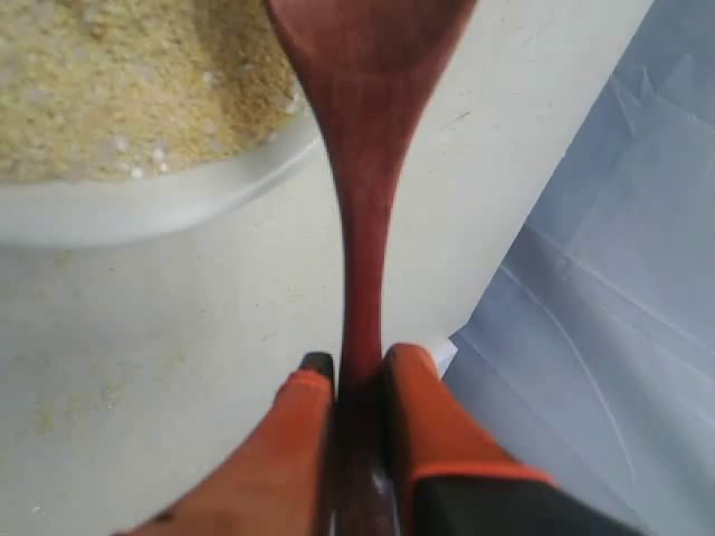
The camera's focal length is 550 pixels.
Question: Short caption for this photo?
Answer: Gripper holding a spoon near a bowl

Question: Is it the case that the grain at column 124, row 77 lies farther from the camera than the spot at column 171, row 374? True or false?
Answer: False

Question: How far away from the viewer does the spoon at column 364, row 169 sit?
Answer: 3.9 inches

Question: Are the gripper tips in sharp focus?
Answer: No, they look blurry

Question: From the spoon at column 364, row 169, how far is the spot at column 317, row 497?
Answer: 2.1 inches

Question: Which sits in front relative to the camera, the spot at column 317, row 497 or the spot at column 139, row 67?
Answer: The spot at column 317, row 497

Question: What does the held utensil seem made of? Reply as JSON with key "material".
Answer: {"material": "wood"}

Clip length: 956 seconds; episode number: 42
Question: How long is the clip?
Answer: The clip is 956 seconds long.

